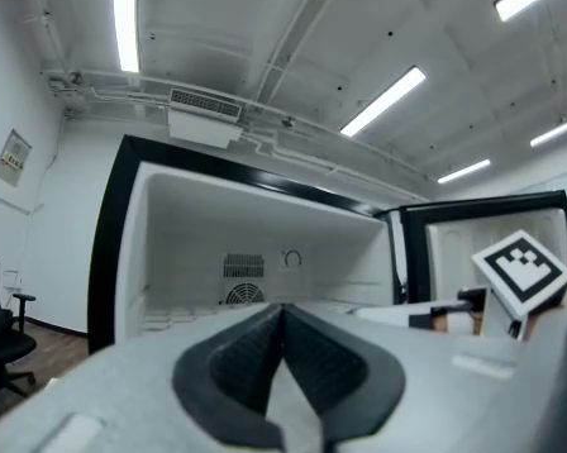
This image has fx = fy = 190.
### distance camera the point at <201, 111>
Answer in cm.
Roughly 192.4 centimeters from the viewpoint.

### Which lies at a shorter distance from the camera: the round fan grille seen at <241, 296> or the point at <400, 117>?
Going with the round fan grille seen at <241, 296>.

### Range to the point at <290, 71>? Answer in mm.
About 2005 millimeters.

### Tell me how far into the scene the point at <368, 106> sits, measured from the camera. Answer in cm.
182.9 centimeters or so.

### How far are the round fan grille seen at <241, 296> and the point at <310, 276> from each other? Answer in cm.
I'd say 18.2 centimeters.

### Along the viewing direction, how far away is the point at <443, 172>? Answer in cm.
Estimated at 415.7 centimeters.

